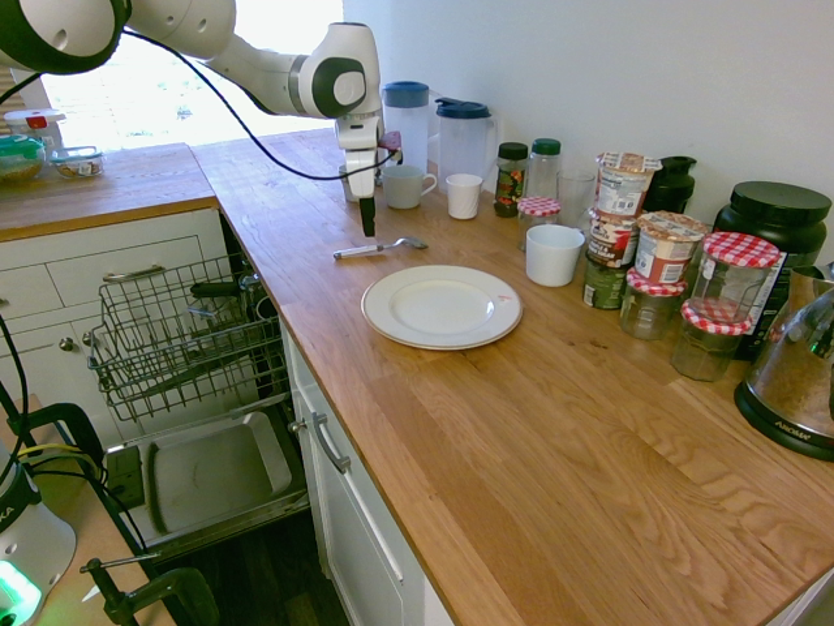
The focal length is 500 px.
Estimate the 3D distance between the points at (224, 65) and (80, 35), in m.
0.319
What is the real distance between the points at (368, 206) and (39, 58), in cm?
54.3
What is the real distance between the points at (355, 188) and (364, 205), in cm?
6.4
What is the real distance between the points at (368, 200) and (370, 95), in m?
0.171
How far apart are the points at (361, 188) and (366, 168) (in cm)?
3.4
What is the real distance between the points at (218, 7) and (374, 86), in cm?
31.3
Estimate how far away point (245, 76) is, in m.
0.746
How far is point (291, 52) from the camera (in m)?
0.762
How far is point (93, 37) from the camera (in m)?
0.419
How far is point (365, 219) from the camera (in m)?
0.924
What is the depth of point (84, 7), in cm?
40.4
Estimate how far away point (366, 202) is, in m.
0.898
